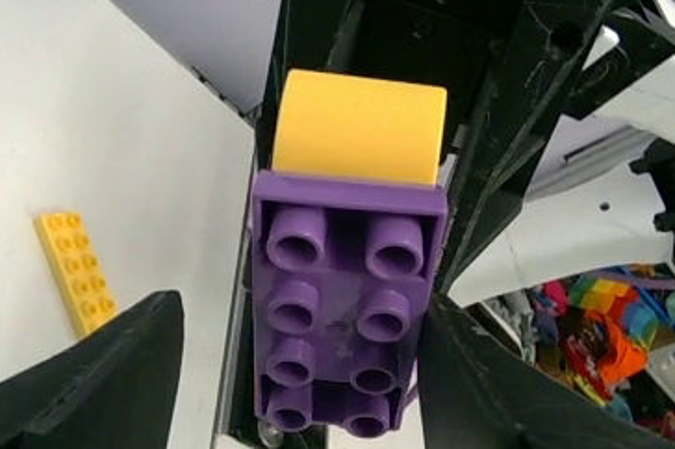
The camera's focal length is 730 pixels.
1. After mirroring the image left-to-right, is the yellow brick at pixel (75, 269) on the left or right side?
Right.
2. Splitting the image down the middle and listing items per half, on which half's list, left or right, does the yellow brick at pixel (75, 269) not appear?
Right.
